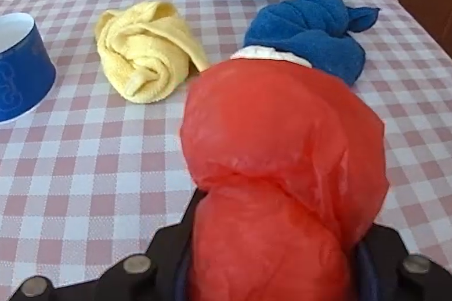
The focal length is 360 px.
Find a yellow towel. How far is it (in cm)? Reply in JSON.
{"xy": [145, 54], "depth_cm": 22.4}
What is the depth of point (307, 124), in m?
0.10
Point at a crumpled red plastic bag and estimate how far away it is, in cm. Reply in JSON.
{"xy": [285, 174], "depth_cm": 9.1}
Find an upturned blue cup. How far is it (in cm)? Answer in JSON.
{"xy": [7, 76], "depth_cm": 19.4}
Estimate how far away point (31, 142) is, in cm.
19.7
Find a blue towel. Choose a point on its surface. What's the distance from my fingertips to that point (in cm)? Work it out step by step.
Where the fingertips would meet: pixel (274, 199), depth ≈ 13.1 cm
Blue towel: pixel (315, 36), depth ≈ 25.0 cm
Forward = object depth − fingertip depth = 25.0 − 13.1 = 11.9 cm
Right of the fingertips ≈ 2.9 cm
Down from the fingertips ≈ -8.6 cm
Straight-line distance = √(forward² + right² + down²) = √(11.9² + 2.9² + (-8.6)²) = 15.0 cm
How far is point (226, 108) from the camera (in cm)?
9.9
